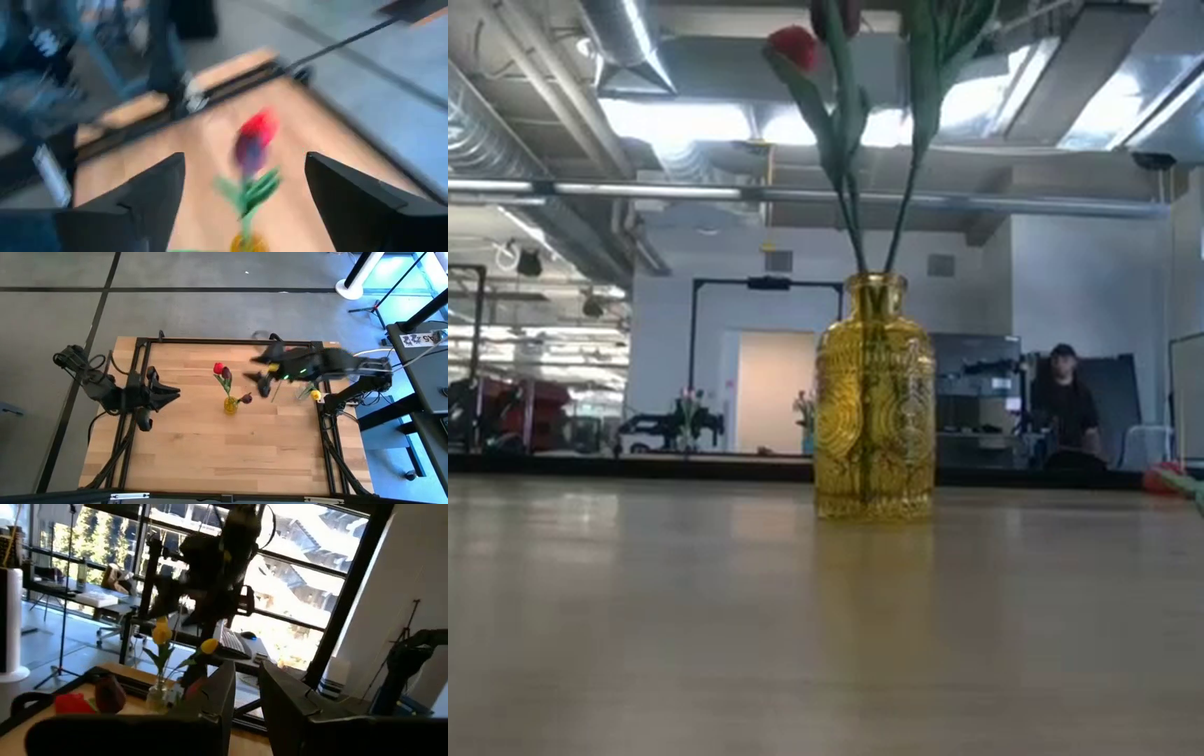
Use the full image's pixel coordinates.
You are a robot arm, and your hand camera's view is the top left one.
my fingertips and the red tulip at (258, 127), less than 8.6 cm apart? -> no
